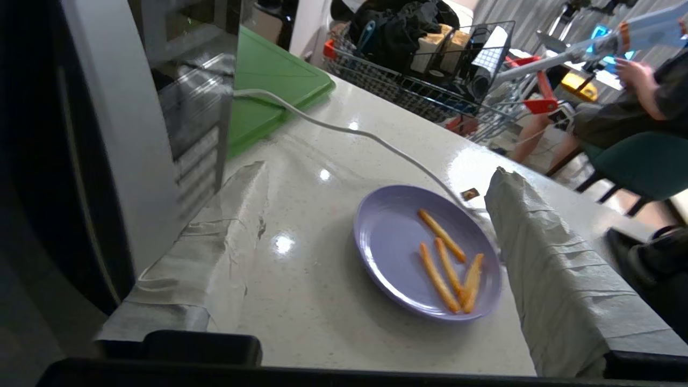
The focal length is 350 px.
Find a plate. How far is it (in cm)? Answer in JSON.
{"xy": [390, 230], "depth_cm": 45.7}
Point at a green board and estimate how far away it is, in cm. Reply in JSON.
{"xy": [273, 71], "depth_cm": 58.5}
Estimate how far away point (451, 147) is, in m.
0.657
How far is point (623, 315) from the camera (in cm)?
7.1
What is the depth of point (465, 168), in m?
0.623
